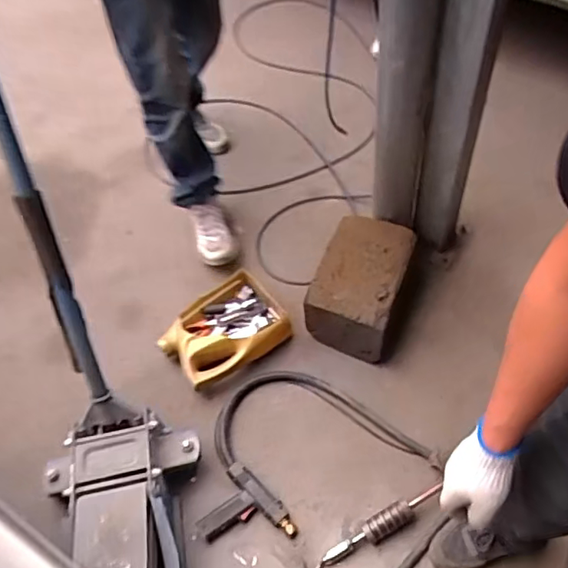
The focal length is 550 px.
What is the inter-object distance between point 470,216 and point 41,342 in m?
1.294

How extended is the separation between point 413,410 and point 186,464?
518 millimetres

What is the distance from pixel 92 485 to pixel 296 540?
1.394ft

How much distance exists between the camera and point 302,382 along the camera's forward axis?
52.51 inches

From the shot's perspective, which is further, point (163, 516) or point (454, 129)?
point (454, 129)

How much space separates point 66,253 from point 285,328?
75.6 centimetres

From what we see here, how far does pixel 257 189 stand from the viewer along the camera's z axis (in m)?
1.716

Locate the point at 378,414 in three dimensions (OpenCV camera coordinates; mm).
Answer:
(223, 306, 1262)

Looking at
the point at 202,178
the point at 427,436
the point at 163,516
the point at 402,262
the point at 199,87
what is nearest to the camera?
the point at 163,516

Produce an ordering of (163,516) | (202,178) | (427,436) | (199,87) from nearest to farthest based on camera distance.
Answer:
1. (163,516)
2. (427,436)
3. (202,178)
4. (199,87)

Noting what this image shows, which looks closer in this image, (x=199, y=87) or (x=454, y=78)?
(x=454, y=78)

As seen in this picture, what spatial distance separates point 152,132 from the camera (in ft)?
4.722

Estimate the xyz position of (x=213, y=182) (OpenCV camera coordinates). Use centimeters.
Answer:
(-18.4, -26.9, 155.1)

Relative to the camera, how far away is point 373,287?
129.1 cm

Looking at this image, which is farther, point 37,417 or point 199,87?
point 199,87

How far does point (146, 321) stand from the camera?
1.464m

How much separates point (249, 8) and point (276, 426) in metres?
1.661

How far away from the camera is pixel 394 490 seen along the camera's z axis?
3.774 feet

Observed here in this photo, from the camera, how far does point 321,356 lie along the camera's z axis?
1367mm

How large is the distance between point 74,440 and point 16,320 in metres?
0.504

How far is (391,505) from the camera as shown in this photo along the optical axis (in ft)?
3.660

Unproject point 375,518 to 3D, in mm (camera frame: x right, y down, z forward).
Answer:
(192, 493, 1110)

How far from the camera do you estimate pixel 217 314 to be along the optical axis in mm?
1435
